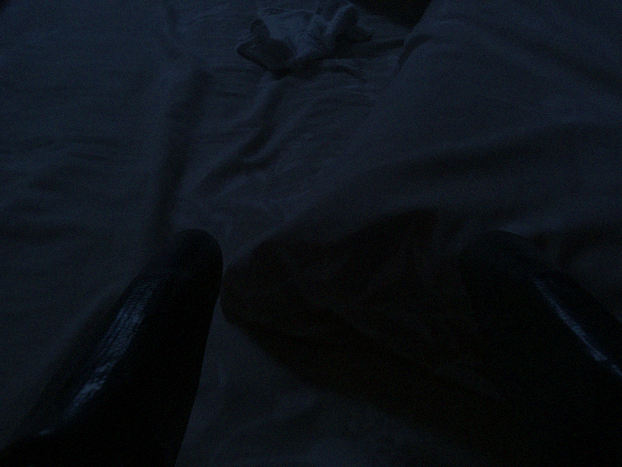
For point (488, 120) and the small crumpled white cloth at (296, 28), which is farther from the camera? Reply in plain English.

Given point (488, 120) and the small crumpled white cloth at (296, 28), the farther one from the lens is the small crumpled white cloth at (296, 28).

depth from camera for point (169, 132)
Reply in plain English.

In this image, the depth of point (169, 132) is roughly 396 millimetres.

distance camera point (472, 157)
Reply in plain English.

Point (472, 157) lies at roughly 225 millimetres from the camera.

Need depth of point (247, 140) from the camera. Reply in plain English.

The camera is separated from point (247, 140) by 397 millimetres.

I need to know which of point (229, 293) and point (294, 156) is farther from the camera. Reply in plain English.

Of point (229, 293) and point (294, 156), the more remote from the camera is point (294, 156).

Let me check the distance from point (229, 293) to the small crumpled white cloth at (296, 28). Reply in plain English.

Straight-line distance, point (229, 293) to the small crumpled white cloth at (296, 28): 406 millimetres.

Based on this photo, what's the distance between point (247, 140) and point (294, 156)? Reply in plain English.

The estimated distance from point (294, 156) to point (247, 140) is 53 millimetres.

